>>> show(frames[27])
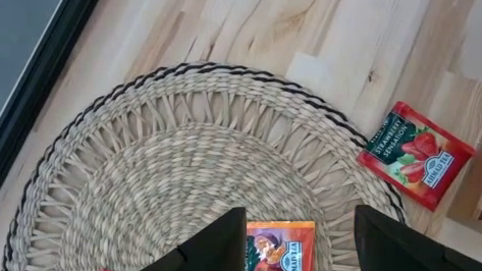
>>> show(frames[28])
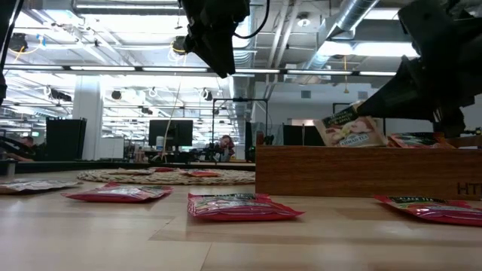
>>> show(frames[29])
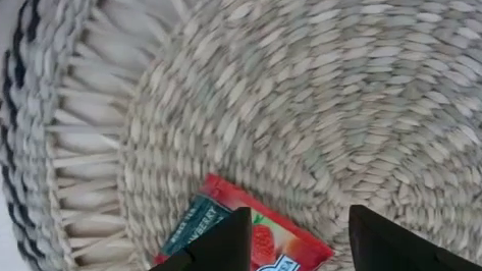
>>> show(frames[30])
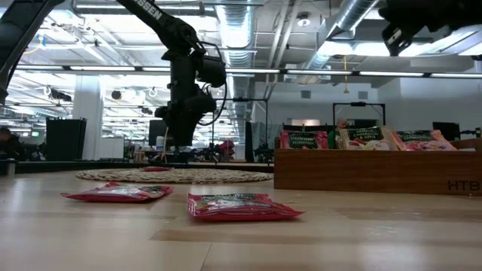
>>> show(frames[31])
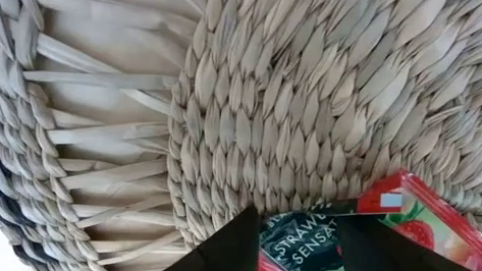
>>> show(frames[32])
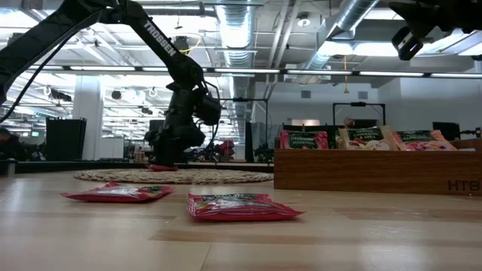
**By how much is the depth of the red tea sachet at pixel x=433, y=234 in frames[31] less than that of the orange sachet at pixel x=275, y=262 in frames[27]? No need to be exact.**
18 cm

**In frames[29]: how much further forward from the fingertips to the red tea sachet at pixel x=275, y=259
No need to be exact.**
~5 cm

